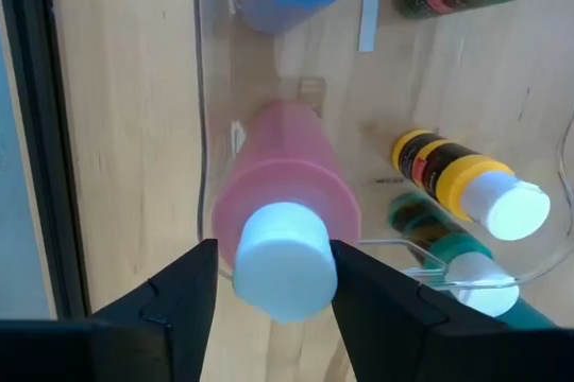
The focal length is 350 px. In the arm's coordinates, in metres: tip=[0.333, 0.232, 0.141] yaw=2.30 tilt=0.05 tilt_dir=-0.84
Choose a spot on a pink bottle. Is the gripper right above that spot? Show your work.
Pink bottle: pixel (286, 208)
Going straight down, the gripper lands at: (270, 254)
Offset right in the picture ≈ 0.005 m
Offset up in the picture ≈ 0.017 m
Picture right, in the arm's axes = (cos(yaw), sin(yaw)) = (cos(2.30), sin(2.30)) = (-0.666, 0.746)
Picture up, in the arm's axes = (-sin(yaw), cos(yaw)) = (-0.746, -0.666)
Move = offset right · picture right + offset up · picture up = 0.005 · (-0.666, 0.746) + 0.017 · (-0.746, -0.666) = (-0.016, -0.008) m
Target = tip + move = (0.333, 0.232) + (-0.016, -0.008) = (0.317, 0.224) m
Length of the move = √((-0.016)² + (-0.008)²) = 0.018 m
Lined up (within 0.02 m)? 0.018 < 0.02, so yes
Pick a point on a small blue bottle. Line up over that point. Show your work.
Small blue bottle: pixel (272, 19)
Going straight down, the gripper lands at: (270, 254)
Offset right in the picture ≈ 0.004 m
Offset up in the picture ≈ 0.085 m
Picture right, in the arm's axes = (cos(yaw), sin(yaw)) = (cos(2.30), sin(2.30)) = (-0.666, 0.746)
Picture up, in the arm's axes = (-sin(yaw), cos(yaw)) = (-0.746, -0.666)
Move = offset right · picture right + offset up · picture up = 0.004 · (-0.666, 0.746) + 0.085 · (-0.746, -0.666) = (-0.066, -0.054) m
Target = tip + move = (0.333, 0.232) + (-0.066, -0.054) = (0.267, 0.178) m
Length of the move = √((-0.066)² + (-0.054)²) = 0.085 m
Already lined up (within 0.02 m)? 0.085 ≥ 0.02, so no
